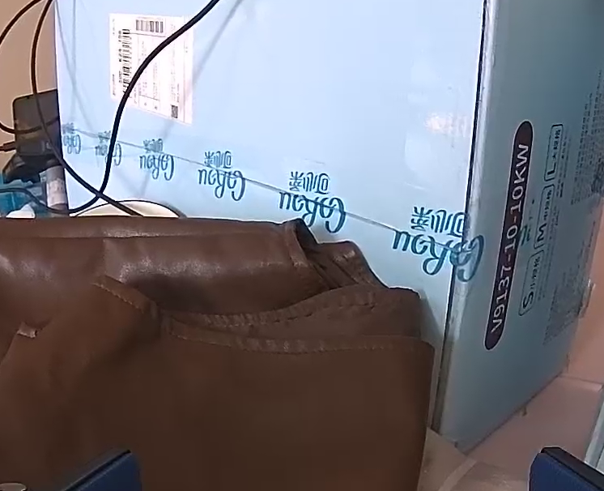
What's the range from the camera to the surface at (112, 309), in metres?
Around 0.253 m.

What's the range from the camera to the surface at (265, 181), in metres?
Around 0.339 m.

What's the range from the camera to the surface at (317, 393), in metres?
Around 0.229 m.

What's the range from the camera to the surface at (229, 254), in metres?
Around 0.285 m.

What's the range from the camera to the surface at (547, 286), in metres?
Around 0.303 m.

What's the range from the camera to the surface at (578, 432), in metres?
Around 0.356 m.

